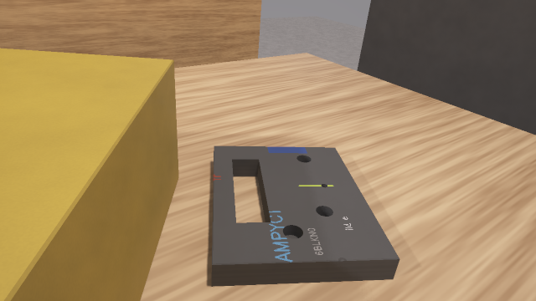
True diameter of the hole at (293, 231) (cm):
1.2
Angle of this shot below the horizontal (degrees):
28
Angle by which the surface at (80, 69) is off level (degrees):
0
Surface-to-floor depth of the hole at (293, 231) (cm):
0.8
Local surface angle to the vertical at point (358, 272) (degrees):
0
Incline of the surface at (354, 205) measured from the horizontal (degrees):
0
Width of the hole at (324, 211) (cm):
1.1
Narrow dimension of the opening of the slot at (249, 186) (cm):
2.1
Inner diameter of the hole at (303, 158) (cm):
1.2
